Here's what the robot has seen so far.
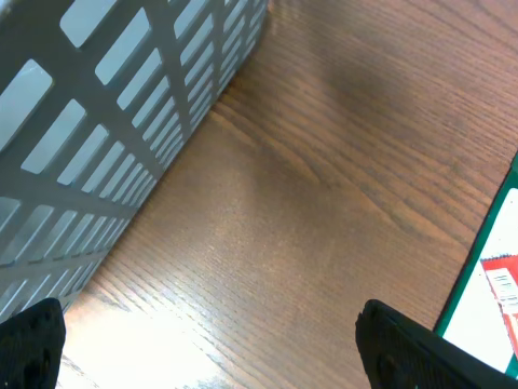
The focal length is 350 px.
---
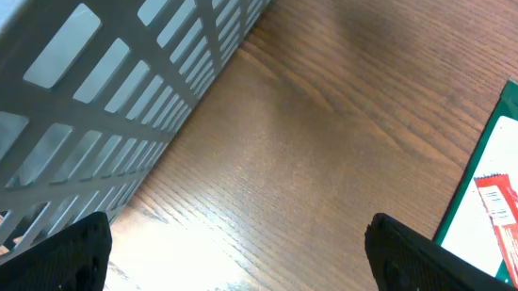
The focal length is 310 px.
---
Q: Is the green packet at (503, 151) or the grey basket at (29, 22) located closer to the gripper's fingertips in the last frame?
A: the grey basket
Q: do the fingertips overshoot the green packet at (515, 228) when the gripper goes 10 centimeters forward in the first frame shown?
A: no
